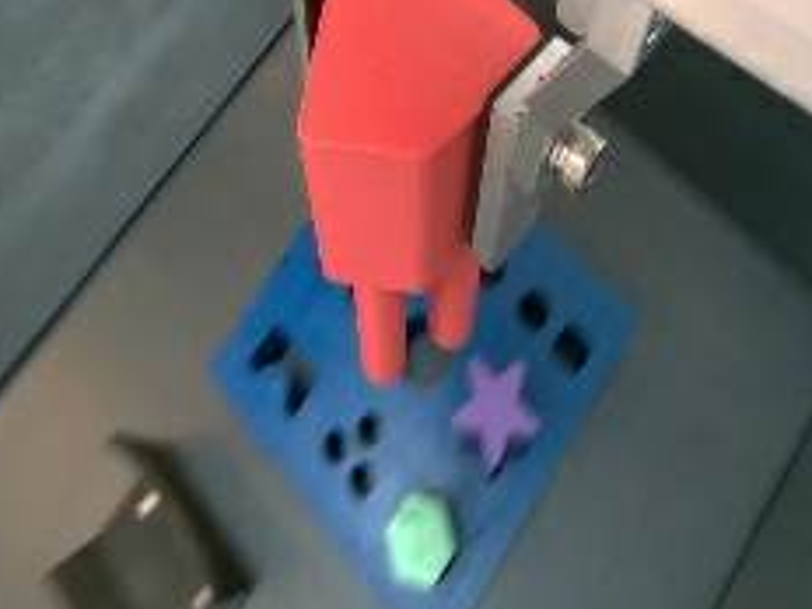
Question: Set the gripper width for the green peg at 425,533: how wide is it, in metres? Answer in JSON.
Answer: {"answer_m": 0.04}

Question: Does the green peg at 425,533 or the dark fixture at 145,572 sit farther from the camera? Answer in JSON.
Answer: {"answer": "dark fixture"}

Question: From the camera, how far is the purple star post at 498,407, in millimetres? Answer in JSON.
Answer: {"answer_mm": 288}

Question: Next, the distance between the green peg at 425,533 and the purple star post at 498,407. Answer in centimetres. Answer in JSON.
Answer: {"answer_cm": 8}

